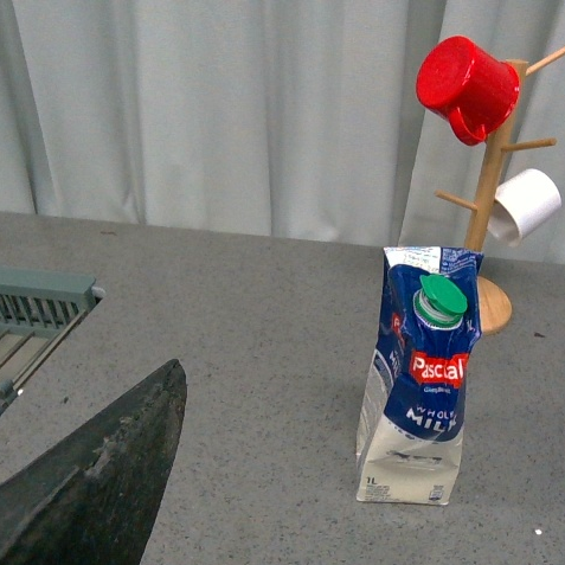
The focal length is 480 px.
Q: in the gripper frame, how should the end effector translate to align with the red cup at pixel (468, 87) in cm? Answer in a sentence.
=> Go 10.5 cm to the right and 1.7 cm up.
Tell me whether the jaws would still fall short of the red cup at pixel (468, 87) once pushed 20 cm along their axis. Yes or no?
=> Yes
